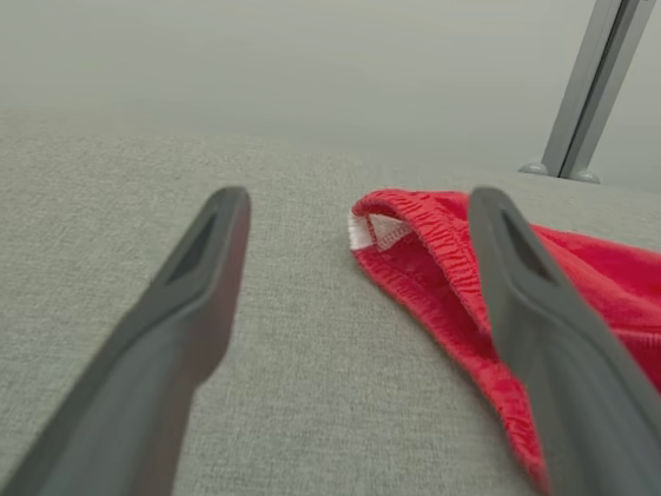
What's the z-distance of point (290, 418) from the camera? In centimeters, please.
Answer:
23.2cm
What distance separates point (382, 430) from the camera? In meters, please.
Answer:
0.230m
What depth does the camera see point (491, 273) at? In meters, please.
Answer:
0.090m
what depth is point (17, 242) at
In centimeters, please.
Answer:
30.2cm
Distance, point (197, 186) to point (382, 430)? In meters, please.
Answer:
0.200m
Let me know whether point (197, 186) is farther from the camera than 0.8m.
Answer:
no
